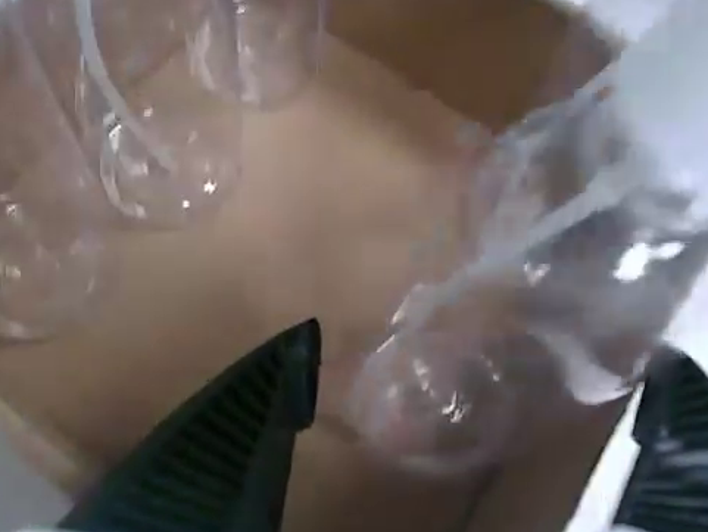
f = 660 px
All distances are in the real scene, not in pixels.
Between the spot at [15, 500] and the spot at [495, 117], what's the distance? 17.3 cm.
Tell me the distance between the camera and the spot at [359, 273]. 19.5 cm.
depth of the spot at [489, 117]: 22.0 cm.
